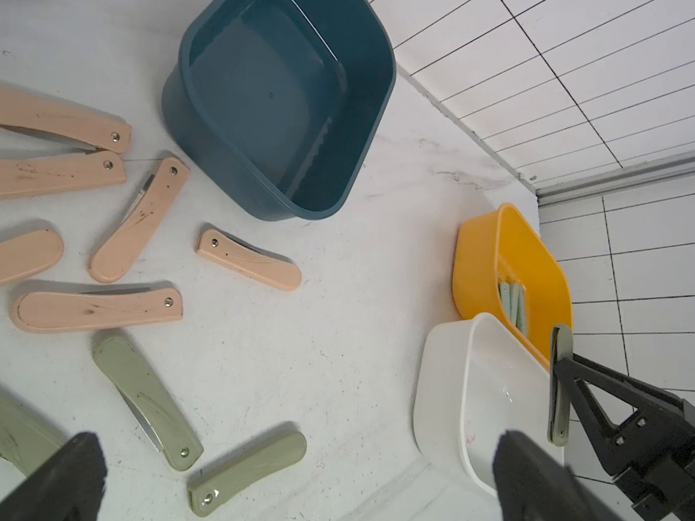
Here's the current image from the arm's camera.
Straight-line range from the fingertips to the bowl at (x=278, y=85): 34 centimetres.
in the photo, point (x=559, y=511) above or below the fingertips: Below.
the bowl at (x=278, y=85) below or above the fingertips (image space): Above.
